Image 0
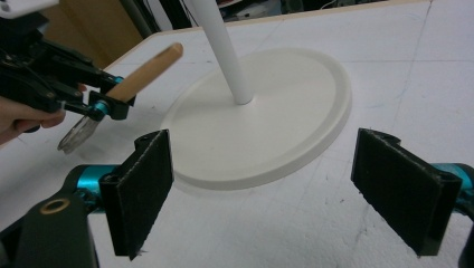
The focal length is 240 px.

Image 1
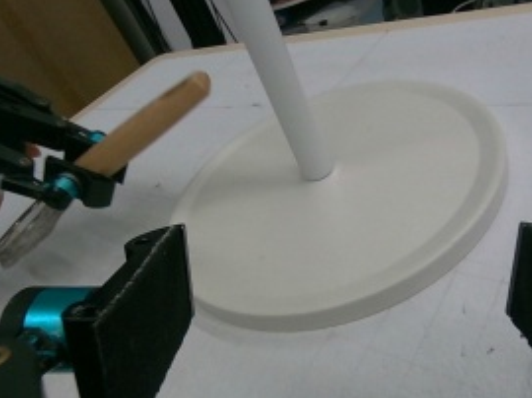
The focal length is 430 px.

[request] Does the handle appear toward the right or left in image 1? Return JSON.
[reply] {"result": "left"}
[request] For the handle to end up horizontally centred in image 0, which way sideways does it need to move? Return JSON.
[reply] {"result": "right"}
